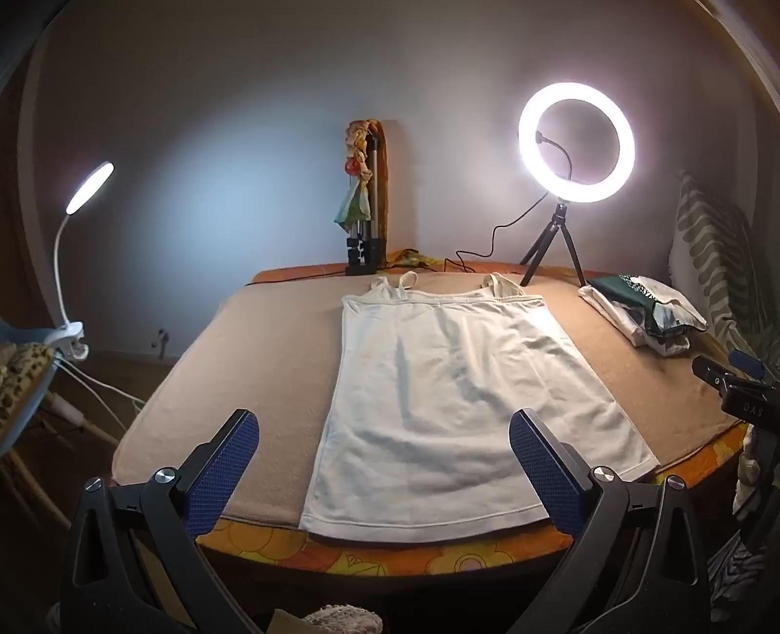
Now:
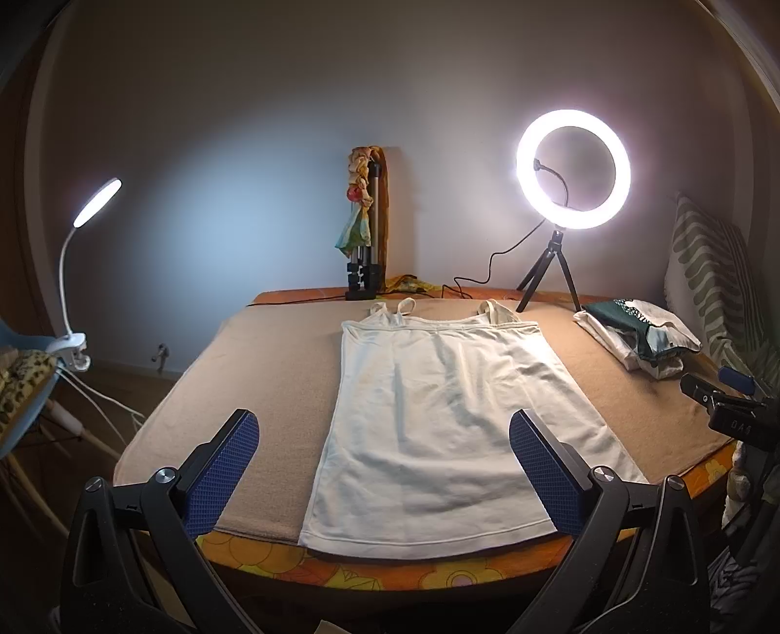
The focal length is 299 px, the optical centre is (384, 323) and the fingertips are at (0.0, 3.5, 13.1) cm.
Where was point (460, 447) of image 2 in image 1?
[467, 423]
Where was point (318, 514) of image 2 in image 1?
[319, 496]
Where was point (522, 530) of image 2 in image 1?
[533, 511]
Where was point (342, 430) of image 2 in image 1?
[344, 407]
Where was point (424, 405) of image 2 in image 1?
[428, 379]
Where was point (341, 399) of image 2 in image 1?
[343, 374]
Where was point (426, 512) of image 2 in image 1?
[433, 492]
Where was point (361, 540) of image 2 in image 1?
[365, 523]
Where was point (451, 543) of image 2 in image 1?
[459, 524]
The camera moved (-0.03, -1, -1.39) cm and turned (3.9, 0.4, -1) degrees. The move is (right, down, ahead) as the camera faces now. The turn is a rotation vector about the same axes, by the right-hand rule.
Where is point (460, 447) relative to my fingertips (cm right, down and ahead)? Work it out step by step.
Same point in image 1: (467, 423)
Lens distortion: small
With the camera's turn undone = (467, 423) rotated by (-3.9, -0.4, 1) degrees = (465, 447)
Parallax in x = 465 − 460 = 5 px, too small to triangulate
Estimated depth ≈ 31.4 cm
Right of the camera ≈ 8.7 cm
Down from the camera ≈ 14.2 cm
Offset = (right, down, depth) − fingertips = (8.7, 14.2, 31.4) − (0.0, 3.5, 13.1) = (8.7, 10.7, 18.3) cm
Between the fingers? no
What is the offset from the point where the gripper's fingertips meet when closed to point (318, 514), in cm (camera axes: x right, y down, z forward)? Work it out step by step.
Same point in image 1: (319, 496)
Lens distortion: too large to triangulate
Estimated depth ≈ 24.3 cm
Right of the camera ≈ -6.5 cm
Down from the camera ≈ 18.6 cm
Offset = (right, down, depth) − fingertips = (-6.5, 18.6, 24.3) − (0.0, 3.5, 13.1) = (-6.5, 15.1, 11.2) cm
Between the fingers? no
